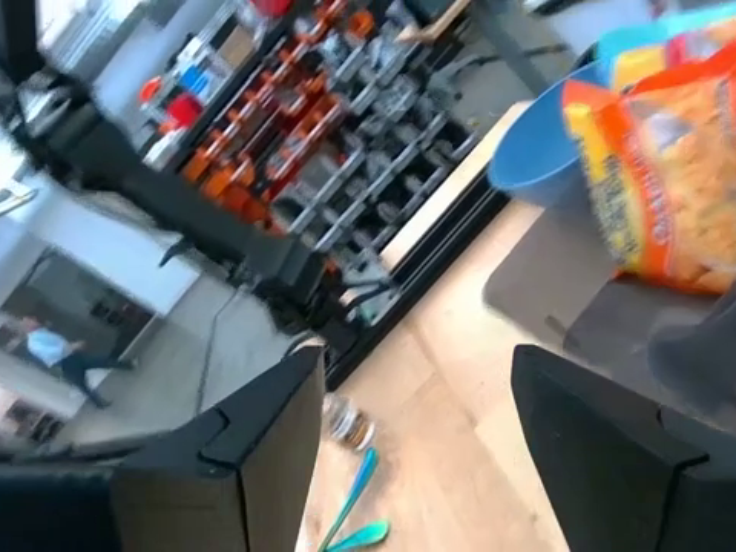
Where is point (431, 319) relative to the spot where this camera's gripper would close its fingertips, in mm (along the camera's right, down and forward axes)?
(58, 28, 428)

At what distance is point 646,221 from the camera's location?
0.302 meters

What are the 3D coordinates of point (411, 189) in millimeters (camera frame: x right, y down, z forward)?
(191, -379, 2173)

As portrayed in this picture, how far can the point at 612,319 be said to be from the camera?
35.3 centimetres

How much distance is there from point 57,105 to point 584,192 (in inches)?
18.46

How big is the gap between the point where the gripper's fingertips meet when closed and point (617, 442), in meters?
0.048

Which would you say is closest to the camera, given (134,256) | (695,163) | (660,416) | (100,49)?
(660,416)

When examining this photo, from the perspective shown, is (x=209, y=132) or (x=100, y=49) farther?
(x=100, y=49)

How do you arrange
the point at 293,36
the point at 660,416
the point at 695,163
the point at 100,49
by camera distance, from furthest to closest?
the point at 100,49
the point at 293,36
the point at 695,163
the point at 660,416

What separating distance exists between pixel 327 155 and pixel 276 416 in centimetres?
211.9

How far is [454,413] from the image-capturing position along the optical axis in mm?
421

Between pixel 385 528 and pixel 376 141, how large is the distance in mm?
1911

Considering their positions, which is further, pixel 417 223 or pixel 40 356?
pixel 40 356

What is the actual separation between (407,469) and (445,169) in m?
1.877

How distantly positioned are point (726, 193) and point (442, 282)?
1.096ft

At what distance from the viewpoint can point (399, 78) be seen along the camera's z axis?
2.043 m

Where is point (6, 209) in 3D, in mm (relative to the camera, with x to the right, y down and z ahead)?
(-3181, -587, 4318)

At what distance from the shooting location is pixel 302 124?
206.1 cm

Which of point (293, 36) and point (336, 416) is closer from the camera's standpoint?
point (336, 416)

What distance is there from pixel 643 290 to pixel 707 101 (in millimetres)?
148

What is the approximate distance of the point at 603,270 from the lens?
14.78 inches

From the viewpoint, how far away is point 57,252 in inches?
178.26

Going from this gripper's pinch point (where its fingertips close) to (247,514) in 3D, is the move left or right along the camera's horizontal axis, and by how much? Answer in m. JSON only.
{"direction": "left", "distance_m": 0.025}

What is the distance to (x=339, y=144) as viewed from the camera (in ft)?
6.942

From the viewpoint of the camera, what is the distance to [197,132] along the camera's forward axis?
2.054 m

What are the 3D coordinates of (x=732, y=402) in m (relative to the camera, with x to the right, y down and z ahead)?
(0.187, 0.065, 0.252)

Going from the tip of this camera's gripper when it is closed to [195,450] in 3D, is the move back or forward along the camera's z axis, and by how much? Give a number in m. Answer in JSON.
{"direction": "back", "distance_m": 0.048}
